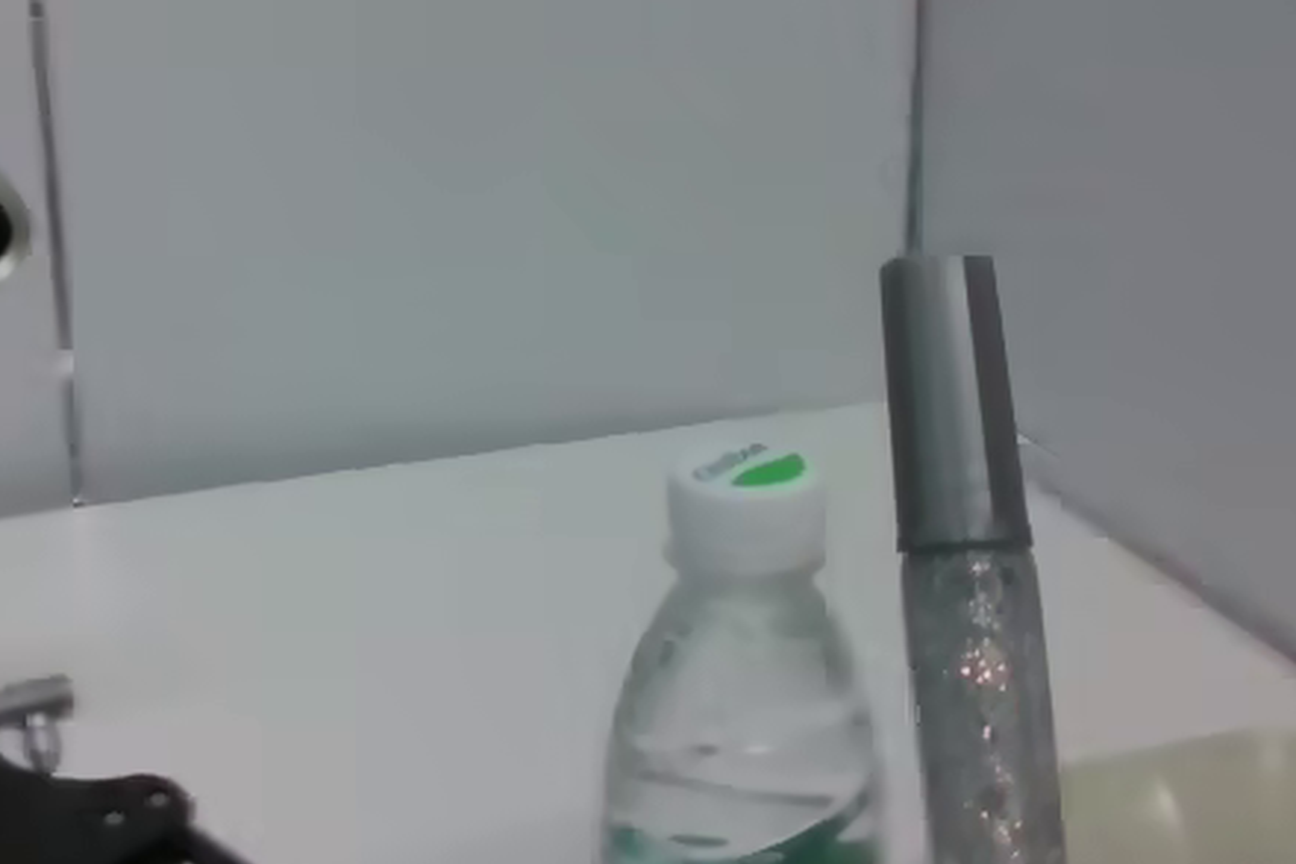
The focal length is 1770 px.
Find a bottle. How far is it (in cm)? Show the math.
Location: (742, 809)
Endpoints: (627, 678), (856, 678)
Apparent size = 856 - 627 = 229 px
Real size ≈ 4.7 cm
Depth = focal length * real size / apparent size = 1770 * 4.7 / 229 = 36.3 cm
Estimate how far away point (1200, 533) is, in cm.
69.1
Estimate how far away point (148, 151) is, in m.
0.78
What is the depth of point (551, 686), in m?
0.63
